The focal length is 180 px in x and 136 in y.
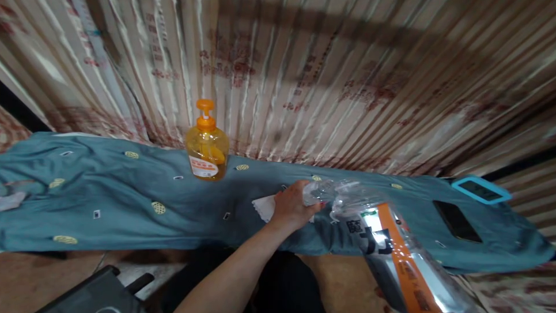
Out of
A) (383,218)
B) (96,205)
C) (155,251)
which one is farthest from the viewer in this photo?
(155,251)

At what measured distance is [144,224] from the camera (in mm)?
347

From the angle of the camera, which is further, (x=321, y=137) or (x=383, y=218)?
(x=321, y=137)

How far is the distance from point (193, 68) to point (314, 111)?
551 mm

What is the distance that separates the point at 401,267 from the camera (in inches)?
8.56

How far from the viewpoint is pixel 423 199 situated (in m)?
0.651

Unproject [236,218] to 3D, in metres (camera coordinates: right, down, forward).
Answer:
(-0.099, 0.197, 0.413)

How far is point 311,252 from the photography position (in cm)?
39.8

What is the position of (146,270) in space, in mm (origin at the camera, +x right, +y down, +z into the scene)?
(-491, 560, 593)

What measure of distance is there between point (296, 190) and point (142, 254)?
0.777 meters

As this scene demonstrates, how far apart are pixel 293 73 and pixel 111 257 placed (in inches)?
45.37

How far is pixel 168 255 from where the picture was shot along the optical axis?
25.95 inches

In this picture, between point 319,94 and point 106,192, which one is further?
point 319,94

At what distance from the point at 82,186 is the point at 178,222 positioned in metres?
0.257

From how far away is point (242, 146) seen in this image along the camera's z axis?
3.297ft

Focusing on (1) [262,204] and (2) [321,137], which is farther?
(2) [321,137]

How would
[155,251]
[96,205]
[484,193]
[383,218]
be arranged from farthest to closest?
[484,193]
[155,251]
[96,205]
[383,218]

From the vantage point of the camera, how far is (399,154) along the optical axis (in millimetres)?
1180

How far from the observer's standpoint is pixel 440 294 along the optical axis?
20.0 cm

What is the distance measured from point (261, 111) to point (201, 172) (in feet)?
1.717

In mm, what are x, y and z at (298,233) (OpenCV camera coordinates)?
(49, 244, 422)

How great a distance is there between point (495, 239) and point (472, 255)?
146 mm

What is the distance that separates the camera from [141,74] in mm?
771
